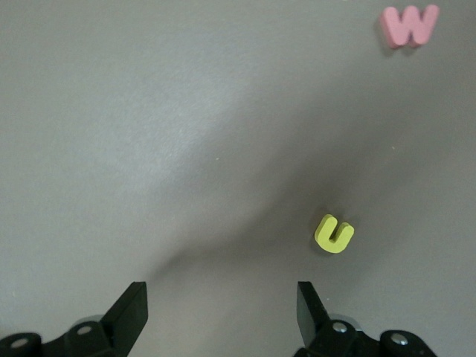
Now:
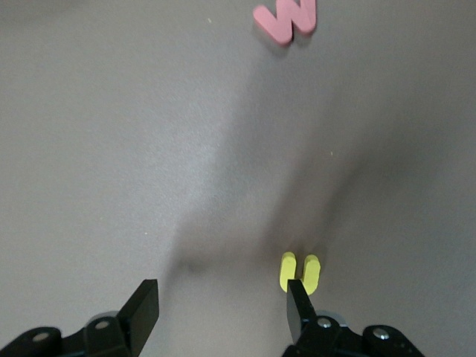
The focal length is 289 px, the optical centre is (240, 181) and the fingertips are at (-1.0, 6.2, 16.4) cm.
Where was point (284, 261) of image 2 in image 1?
[327, 220]
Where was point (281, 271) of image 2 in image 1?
[322, 227]
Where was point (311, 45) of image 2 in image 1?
[413, 56]
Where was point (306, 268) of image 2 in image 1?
[342, 231]
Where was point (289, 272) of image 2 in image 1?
[329, 229]
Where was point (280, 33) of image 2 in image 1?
[398, 36]
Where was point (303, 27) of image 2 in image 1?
[416, 39]
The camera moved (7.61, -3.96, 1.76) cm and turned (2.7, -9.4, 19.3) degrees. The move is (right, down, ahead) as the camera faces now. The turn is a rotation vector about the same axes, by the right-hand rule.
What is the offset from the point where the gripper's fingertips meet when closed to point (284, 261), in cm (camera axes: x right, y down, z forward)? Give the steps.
Same point in image 1: (327, 220)
Lens distortion: small
Without the rotation = (327, 220) rotated by (-2.7, 9.4, -19.3) degrees = (393, 195)
Shift in x = 393 - 284 = 109 px
Pixels from centre = 393 - 240 = 153 px
Depth = (focal length × move right - pixels from centre × move ahead) / shift = (289 × 7.61 - 153 × 1.76) / 109 = (2199.29 - 269.28) / 109 = 1930.01 / 109 = 17.7 cm
Right of the camera = (x - centre x) × depth / focal length = (284 - 240) × 17.7 / 289 = 2.7 cm
Down from the camera = (y - centre y) × depth / focal length = (261 - 181) × 17.7 / 289 = 4.9 cm
Offset = (right, down, depth) - fingertips = (2.7, 4.9, 17.7) - (-1.0, 6.2, 16.4) = (3.7, -1.3, 1.3) cm
Would closing now pinch that exact spot? maybe
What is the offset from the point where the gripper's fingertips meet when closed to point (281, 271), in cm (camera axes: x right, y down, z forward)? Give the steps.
Same point in image 1: (322, 227)
Lens distortion: small
Without the rotation = (322, 227) rotated by (-2.7, 9.4, -19.3) degrees = (390, 204)
Shift in x = 390 - 281 = 109 px
Pixels from centre = 390 - 240 = 150 px
Depth = (focal length × move right - pixels from centre × move ahead) / shift = (289 × 7.61 - 150 × 1.76) / 109 = (2199.29 - 264) / 109 = 1935.29 / 109 = 17.8 cm
Right of the camera = (x - centre x) × depth / focal length = (281 - 240) × 17.8 / 289 = 2.5 cm
Down from the camera = (y - centre y) × depth / focal length = (271 - 181) × 17.8 / 289 = 5.5 cm
Offset = (right, down, depth) - fingertips = (2.5, 5.5, 17.8) - (-1.0, 6.2, 16.4) = (3.5, -0.7, 1.4) cm
Would closing now pinch that exact spot? maybe
